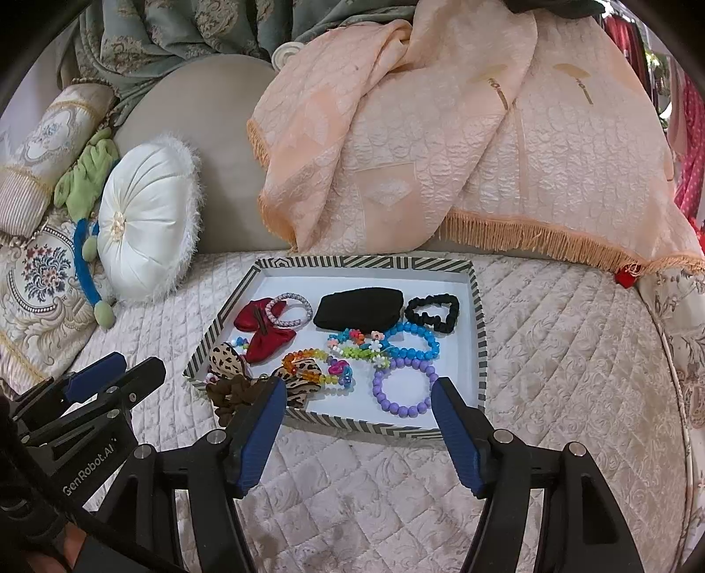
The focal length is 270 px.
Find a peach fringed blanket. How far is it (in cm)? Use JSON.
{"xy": [493, 126], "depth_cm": 26.0}
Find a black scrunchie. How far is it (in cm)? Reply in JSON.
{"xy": [446, 327], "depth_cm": 29.9}
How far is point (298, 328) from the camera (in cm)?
35.0
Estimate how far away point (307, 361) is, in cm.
29.4
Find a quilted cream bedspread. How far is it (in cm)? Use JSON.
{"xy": [578, 366], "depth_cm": 23.3}
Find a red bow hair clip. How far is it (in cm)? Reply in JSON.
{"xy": [268, 339], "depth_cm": 32.3}
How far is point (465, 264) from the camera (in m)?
0.337
